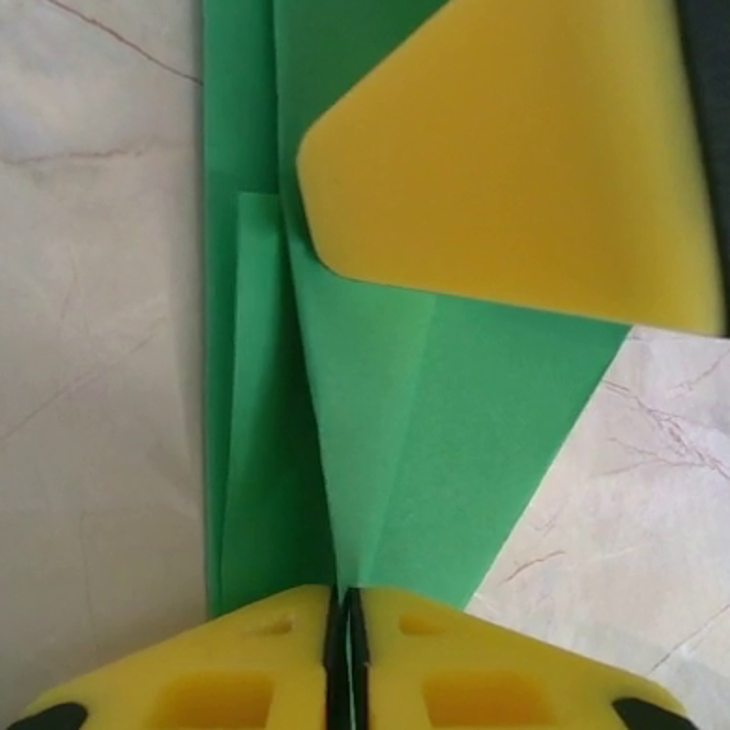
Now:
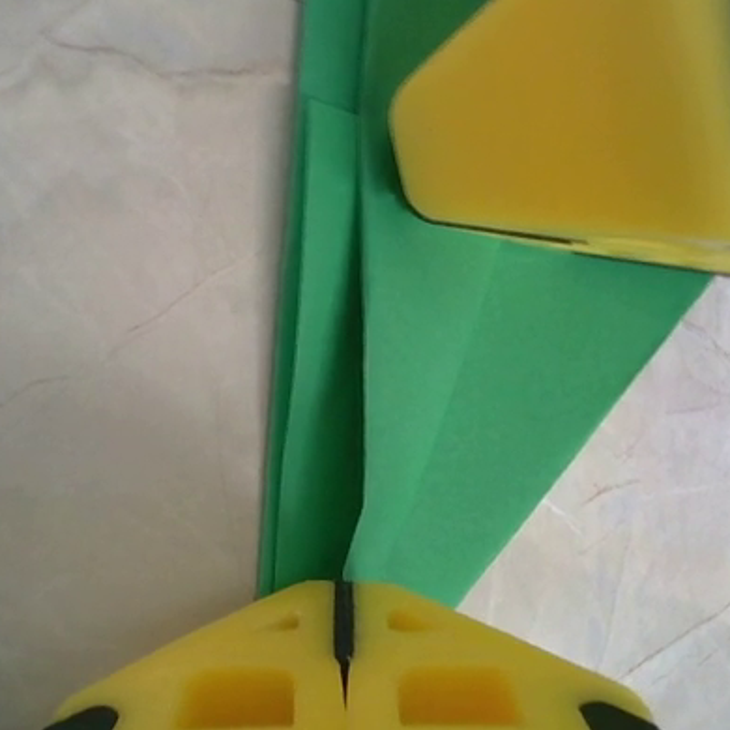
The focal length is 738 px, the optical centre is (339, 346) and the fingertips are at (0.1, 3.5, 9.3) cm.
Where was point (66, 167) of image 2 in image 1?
out of view
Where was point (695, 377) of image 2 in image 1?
[618, 438]
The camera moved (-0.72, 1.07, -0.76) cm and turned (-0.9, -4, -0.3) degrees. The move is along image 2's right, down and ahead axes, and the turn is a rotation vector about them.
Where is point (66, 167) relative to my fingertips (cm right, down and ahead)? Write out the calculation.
Same point in image 1: out of view, so can't triangulate
Depth by eye ≈ 7.5 cm
Right of the camera = (x - centre x) · depth / focal length = (66 - 339) · 7.5 / 738 = -2.8 cm
Down from the camera = (y - centre y) · depth / focal length = (167 - 346) · 7.5 / 738 = -1.8 cm
From the fingertips = (right, down, depth) - fingertips = (-2.8, -1.8, 7.5) - (0.1, 3.5, 9.3) = (-2.9, -5.3, -1.8) cm
Between the fingers? no
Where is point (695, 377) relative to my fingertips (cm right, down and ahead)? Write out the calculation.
Same point in image 1: (618, 438)
Lens distortion: small
Without the rotation = (618, 438) rotated by (0.9, 4, 0.3) degrees = (678, 430)
Shift in y = 430 - 377 = 53 px
Pixels from centre = 430 - 346 = 84 px
Depth = (focal length · move down - pixels from centre · move ahead) / shift = (738 · 1.07 - 84 · (-0.76)) / 53 = (789.66 - (-63.84)) / 53 = 853.5 / 53 = 16.1 cm
Right of the camera = (x - centre x) · depth / focal length = (695 - 339) · 16.1 / 738 = 7.8 cm
Down from the camera = (y - centre y) · depth / focal length = (377 - 346) · 16.1 / 738 = 0.7 cm
From the fingertips = (right, down, depth) - fingertips = (7.8, 0.7, 16.1) - (0.1, 3.5, 9.3) = (7.7, -2.8, 6.8) cm
Between the fingers? no
